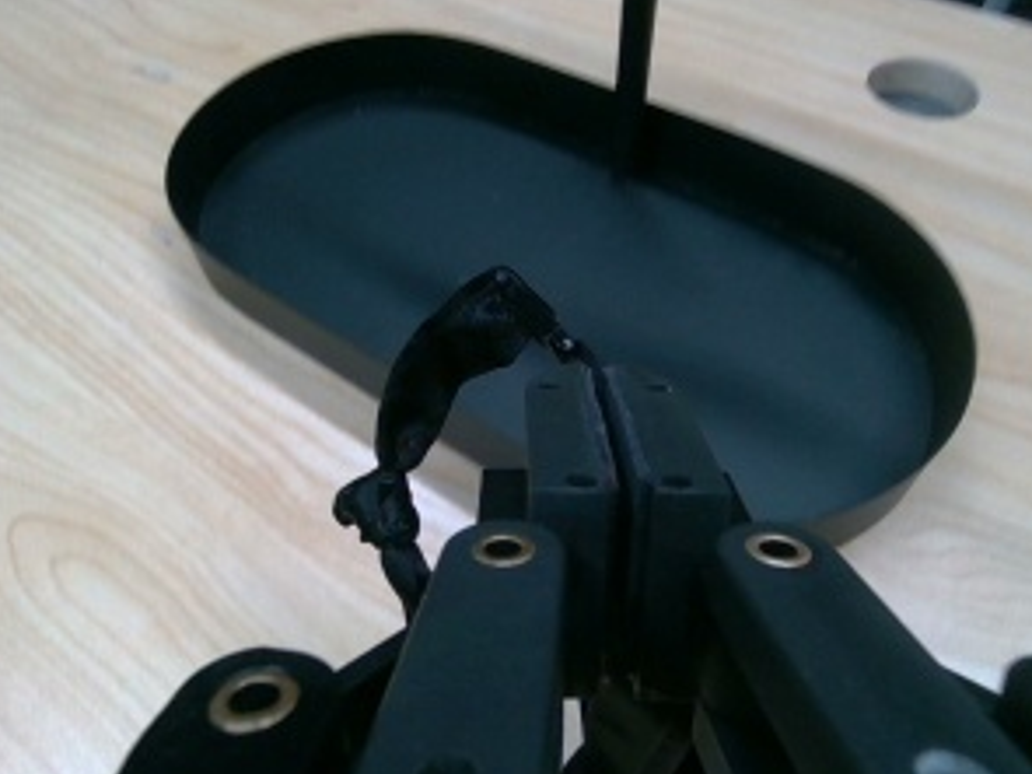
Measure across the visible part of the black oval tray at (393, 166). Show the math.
True size ≈ 29.4 cm
Opposite edges: (181, 138), (966, 393)
Size in the image = √((966 − 181)² + (393 − 138)²) = 825 px
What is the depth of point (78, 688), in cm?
19.9
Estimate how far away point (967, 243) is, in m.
0.290
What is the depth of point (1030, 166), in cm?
31.5
